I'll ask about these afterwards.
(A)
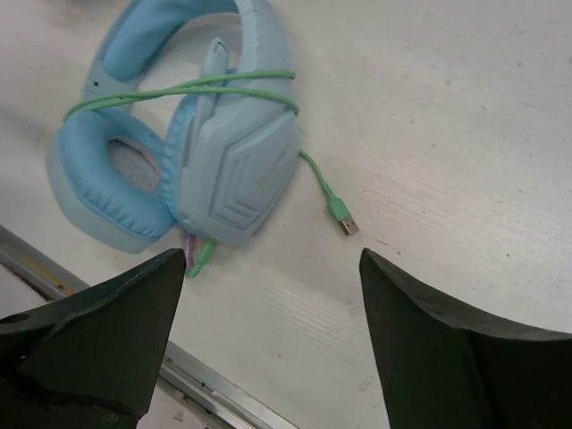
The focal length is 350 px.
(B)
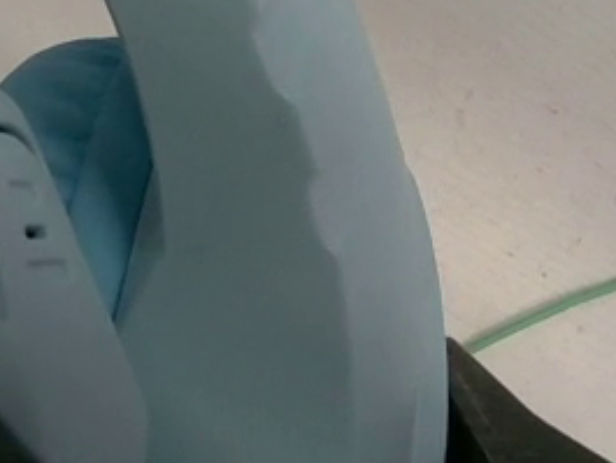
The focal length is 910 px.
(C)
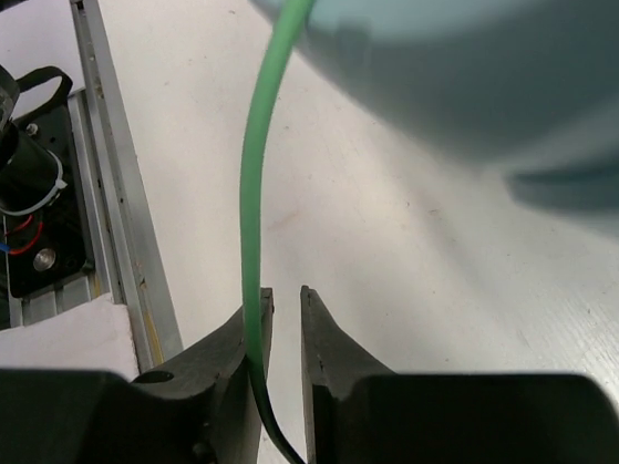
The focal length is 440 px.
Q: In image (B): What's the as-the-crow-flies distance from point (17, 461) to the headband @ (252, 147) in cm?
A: The distance of point (17, 461) from the headband @ (252, 147) is about 3.1 cm.
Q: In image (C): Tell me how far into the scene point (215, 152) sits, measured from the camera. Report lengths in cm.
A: The scene depth at point (215, 152) is 37.6 cm.
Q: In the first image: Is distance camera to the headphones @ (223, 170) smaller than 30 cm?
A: Yes
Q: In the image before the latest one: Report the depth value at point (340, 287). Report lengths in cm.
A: Point (340, 287) appears at a camera distance of 8.0 cm.
